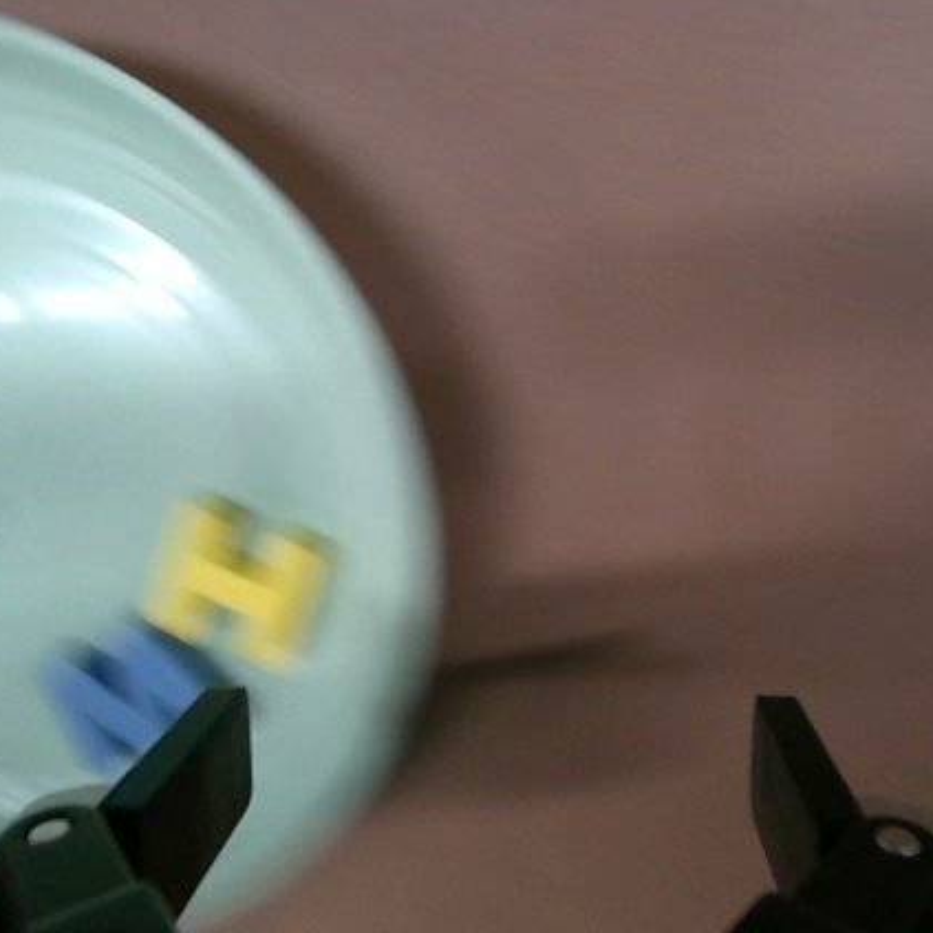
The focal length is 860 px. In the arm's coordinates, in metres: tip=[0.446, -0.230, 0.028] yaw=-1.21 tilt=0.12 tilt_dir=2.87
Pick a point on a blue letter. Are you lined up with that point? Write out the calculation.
Blue letter: pixel (120, 687)
Where the gripper would land: (521, 654)
Offset right in the picture ≈ -0.094 m
Offset up in the picture ≈ -0.005 m
Picture right, in the arm's axes = (cos(yaw), sin(yaw)) = (cos(-1.21), sin(-1.21)) = (0.353, -0.936)
Picture up, in the arm's axes = (-sin(yaw), cos(yaw)) = (0.936, 0.353)
Move = offset right * picture right + offset up * picture up = -0.094 * (0.353, -0.936) + (-0.005) * (0.936, 0.353) = (-0.038, 0.086) m
Goal = tip + move = (0.446, -0.230) + (-0.038, 0.086) = (0.408, -0.144) m
Length of the move = sqrt((-0.038)^2 + 0.086^2) = 0.094 m
Lined up (within 0.02 m)? 0.094 >= 0.02, so no
